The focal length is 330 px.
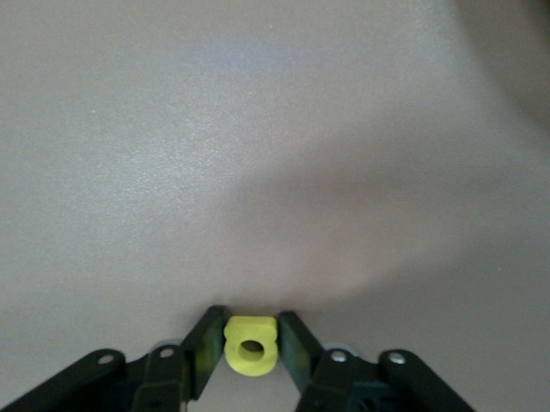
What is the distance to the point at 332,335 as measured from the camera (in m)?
0.151

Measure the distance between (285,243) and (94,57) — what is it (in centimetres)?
11.9

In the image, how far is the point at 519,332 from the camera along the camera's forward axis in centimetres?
14.3

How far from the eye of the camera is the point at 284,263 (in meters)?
0.149

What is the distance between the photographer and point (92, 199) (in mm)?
155

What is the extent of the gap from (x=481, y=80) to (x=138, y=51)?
0.471ft

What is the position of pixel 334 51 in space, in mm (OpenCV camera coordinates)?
(24, -64, 136)

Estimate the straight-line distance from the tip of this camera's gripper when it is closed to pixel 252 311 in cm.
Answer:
1.5

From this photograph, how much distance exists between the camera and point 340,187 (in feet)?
0.468

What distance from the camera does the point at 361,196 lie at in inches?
5.59

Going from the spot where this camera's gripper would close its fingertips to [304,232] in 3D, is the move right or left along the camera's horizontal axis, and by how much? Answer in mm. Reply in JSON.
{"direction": "right", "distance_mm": 23}

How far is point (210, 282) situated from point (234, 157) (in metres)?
0.059

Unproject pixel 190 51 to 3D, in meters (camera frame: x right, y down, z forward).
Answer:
(-0.037, -0.067, 0.142)

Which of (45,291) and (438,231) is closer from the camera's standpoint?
(438,231)

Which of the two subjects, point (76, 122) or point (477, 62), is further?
point (76, 122)

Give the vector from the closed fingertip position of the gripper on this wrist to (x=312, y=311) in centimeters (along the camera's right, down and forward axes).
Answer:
(2.7, -1.3, -1.3)

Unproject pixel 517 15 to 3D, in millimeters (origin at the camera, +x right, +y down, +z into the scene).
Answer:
(92, -73, 126)

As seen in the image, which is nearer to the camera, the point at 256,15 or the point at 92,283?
the point at 256,15

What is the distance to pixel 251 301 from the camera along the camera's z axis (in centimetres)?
15.3

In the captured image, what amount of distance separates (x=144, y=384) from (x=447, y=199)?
130 millimetres

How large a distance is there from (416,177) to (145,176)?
0.390 ft

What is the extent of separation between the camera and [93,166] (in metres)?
0.153

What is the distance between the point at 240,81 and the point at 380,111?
6.0cm

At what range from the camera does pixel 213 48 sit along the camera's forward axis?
0.141 m
